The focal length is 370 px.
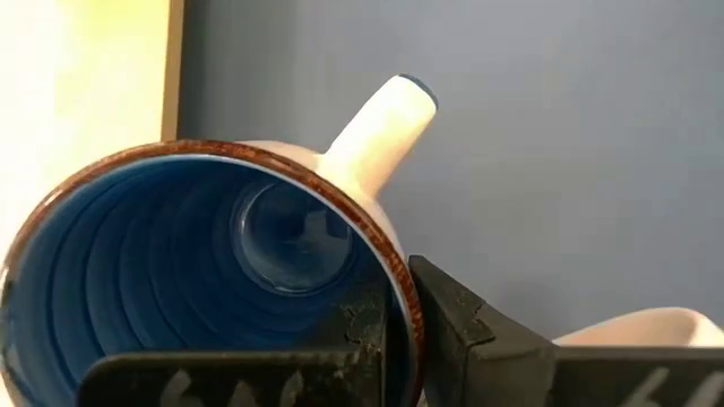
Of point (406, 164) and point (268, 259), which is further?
point (406, 164)

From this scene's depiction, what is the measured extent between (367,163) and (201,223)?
64 millimetres

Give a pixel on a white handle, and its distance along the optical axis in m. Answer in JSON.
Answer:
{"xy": [379, 124], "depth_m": 0.093}

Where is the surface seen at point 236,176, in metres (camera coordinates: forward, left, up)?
(0.120, 0.042, 0.010)

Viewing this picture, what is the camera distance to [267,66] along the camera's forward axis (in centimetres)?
24.5

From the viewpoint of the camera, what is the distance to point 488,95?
0.215 meters

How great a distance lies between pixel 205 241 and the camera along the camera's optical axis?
12.3 centimetres

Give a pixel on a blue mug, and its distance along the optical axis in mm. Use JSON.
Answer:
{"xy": [215, 282], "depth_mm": 125}

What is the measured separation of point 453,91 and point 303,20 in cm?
11.4

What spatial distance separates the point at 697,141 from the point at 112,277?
267 mm

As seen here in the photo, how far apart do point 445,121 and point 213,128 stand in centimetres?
15.1

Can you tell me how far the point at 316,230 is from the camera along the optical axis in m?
0.134

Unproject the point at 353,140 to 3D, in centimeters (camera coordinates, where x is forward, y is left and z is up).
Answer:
(9.3, 0.3, 1.7)

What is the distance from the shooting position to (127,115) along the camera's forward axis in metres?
0.200

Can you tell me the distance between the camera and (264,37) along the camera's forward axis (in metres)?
0.250

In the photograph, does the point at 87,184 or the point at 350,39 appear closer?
the point at 87,184

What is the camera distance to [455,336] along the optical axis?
0.063 metres

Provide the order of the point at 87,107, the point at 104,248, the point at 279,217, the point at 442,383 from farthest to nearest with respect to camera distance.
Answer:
the point at 87,107 → the point at 279,217 → the point at 104,248 → the point at 442,383

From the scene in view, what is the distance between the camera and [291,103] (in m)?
0.237
